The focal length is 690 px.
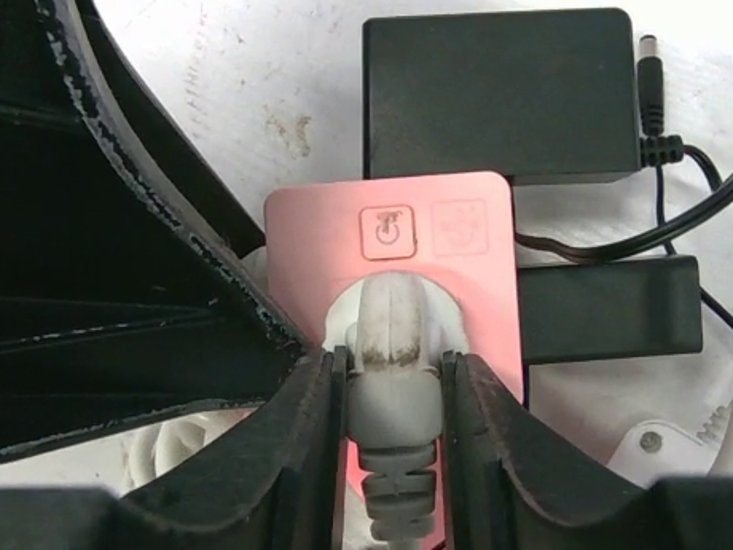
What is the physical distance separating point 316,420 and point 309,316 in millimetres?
63

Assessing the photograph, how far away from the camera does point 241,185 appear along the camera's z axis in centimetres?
26.3

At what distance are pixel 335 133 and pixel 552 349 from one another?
121 mm

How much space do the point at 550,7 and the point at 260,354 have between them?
0.17m

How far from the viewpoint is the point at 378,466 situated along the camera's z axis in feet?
0.43

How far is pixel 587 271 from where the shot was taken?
176 mm

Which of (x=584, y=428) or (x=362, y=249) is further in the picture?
(x=584, y=428)

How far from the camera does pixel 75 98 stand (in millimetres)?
99

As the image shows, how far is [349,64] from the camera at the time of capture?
25.5cm

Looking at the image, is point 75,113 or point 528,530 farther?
point 75,113

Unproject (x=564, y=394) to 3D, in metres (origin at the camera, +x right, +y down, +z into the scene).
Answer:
(0.065, 0.039, 0.224)

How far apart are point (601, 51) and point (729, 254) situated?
0.08 m

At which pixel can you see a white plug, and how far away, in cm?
(388, 337), 13.7 cm

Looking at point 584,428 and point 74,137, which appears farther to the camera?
point 584,428

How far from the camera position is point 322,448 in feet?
0.34

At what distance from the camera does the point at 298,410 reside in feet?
0.34

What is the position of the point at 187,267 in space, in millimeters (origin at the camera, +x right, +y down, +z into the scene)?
(-33, -1, 130)

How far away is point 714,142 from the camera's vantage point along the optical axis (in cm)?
21.7
